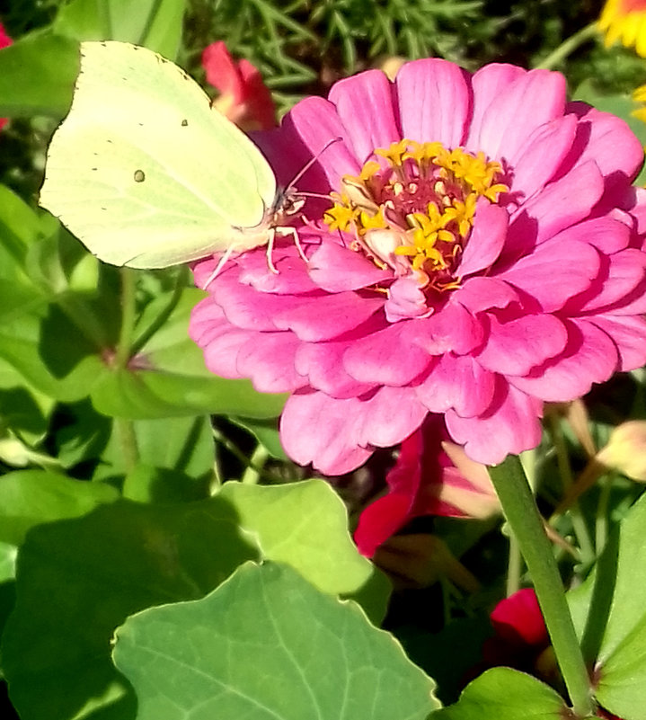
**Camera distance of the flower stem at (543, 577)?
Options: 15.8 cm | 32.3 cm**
15.8 cm

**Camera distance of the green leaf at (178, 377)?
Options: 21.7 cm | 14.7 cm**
21.7 cm

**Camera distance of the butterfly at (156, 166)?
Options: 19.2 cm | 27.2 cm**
19.2 cm

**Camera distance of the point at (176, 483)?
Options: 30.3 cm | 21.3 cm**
21.3 cm

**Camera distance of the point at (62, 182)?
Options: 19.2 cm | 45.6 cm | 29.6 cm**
19.2 cm

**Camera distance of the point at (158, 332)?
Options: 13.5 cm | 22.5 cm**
22.5 cm

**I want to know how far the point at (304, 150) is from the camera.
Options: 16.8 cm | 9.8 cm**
16.8 cm

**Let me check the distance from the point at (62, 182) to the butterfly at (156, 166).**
1.3 cm

